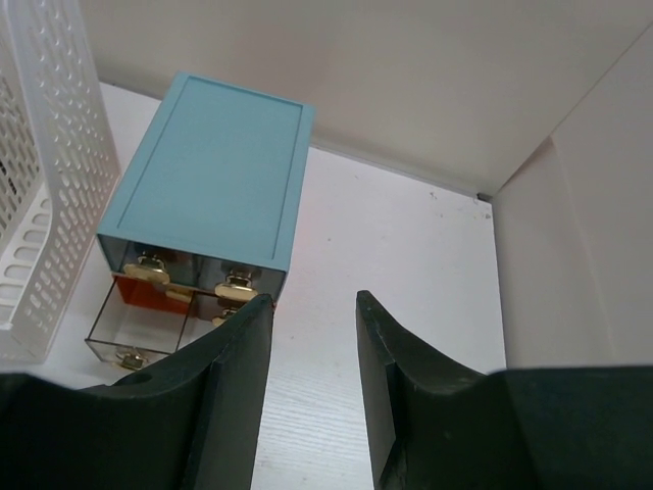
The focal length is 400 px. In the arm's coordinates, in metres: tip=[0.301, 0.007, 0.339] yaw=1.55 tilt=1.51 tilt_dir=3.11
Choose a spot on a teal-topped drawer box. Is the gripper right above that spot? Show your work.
Teal-topped drawer box: pixel (200, 216)
Where the gripper would land: (245, 452)
Offset right in the picture ≈ -0.071 m
Offset up in the picture ≈ 0.164 m
Picture right, in the arm's axes = (cos(yaw), sin(yaw)) = (cos(1.55), sin(1.55)) = (0.021, 1.000)
Picture up, in the arm's axes = (-sin(yaw), cos(yaw)) = (-1.000, 0.021)
Move = offset right × picture right + offset up × picture up = -0.071 × (0.021, 1.000) + 0.164 × (-1.000, 0.021) = (-0.165, -0.068) m
Target = tip + move = (0.301, 0.007) + (-0.165, -0.068) = (0.136, -0.061) m
Distance to move = √((-0.165)² + (-0.068)²) = 0.178 m
Lined up (within 0.02 m)? 0.178 ≥ 0.02, so no
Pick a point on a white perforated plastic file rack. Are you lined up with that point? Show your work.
White perforated plastic file rack: pixel (59, 170)
Where the gripper would land: (245, 452)
Offset right in the picture ≈ -0.210 m
Offset up in the picture ≈ 0.211 m
Picture right, in the arm's axes = (cos(yaw), sin(yaw)) = (cos(1.55), sin(1.55)) = (0.021, 1.000)
Picture up, in the arm's axes = (-sin(yaw), cos(yaw)) = (-1.000, 0.021)
Move = offset right × picture right + offset up × picture up = -0.210 × (0.021, 1.000) + 0.211 × (-1.000, 0.021) = (-0.215, -0.206) m
Target = tip + move = (0.301, 0.007) + (-0.215, -0.206) = (0.086, -0.199) m
Distance to move = √((-0.215)² + (-0.206)²) = 0.298 m
Lined up (within 0.02 m)? 0.298 ≥ 0.02, so no
